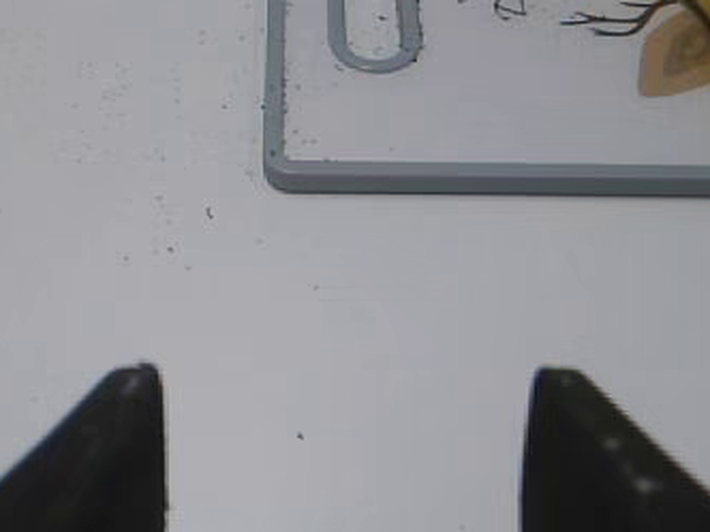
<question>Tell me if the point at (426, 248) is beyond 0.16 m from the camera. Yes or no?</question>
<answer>yes</answer>
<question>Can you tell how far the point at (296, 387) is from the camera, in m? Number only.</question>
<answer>0.362</answer>
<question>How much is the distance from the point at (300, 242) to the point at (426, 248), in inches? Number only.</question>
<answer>1.9</answer>
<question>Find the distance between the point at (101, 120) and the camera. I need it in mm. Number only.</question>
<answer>426</answer>
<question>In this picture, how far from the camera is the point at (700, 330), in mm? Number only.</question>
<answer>381</answer>
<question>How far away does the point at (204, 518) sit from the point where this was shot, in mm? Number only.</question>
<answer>336</answer>
